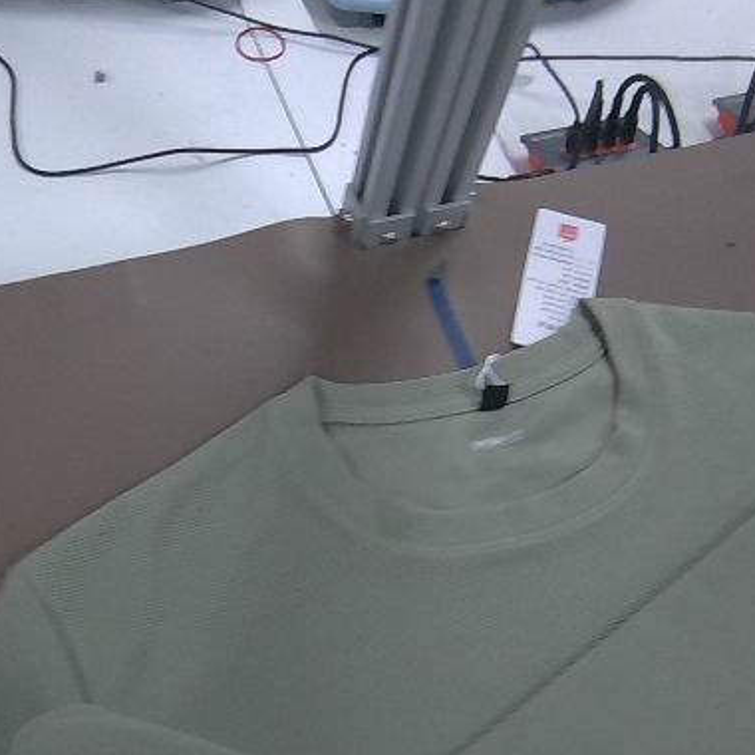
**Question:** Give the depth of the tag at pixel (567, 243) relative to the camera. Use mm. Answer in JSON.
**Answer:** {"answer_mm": 535}

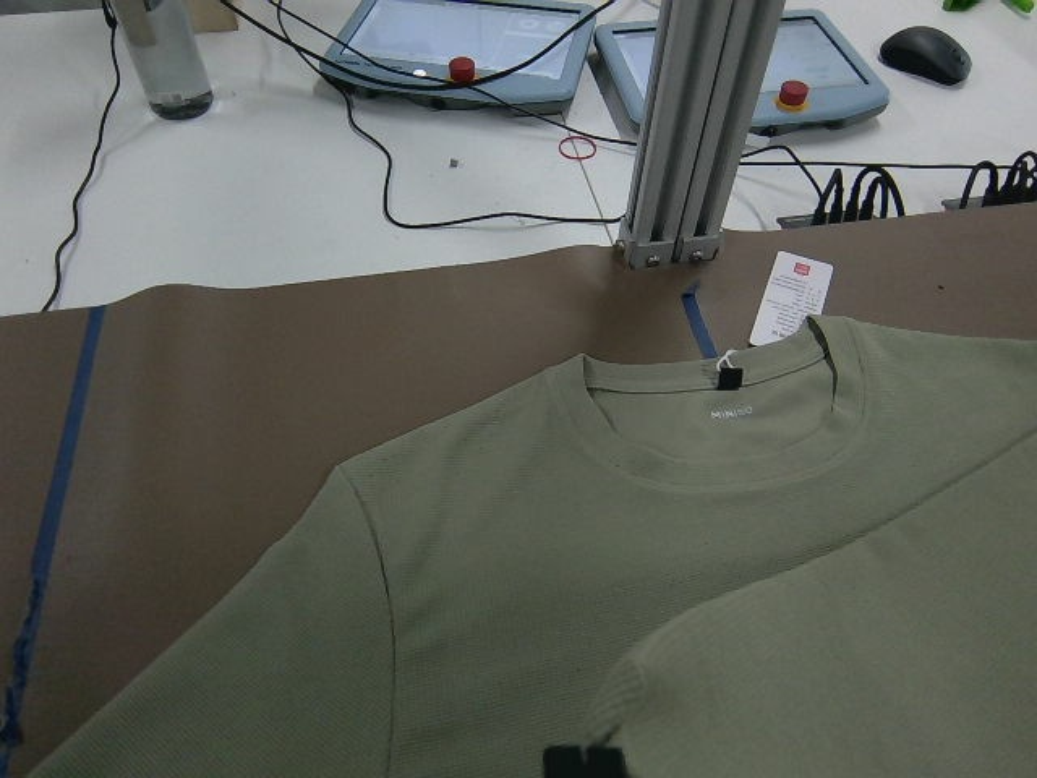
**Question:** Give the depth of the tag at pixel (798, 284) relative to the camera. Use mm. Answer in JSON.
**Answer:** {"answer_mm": 535}

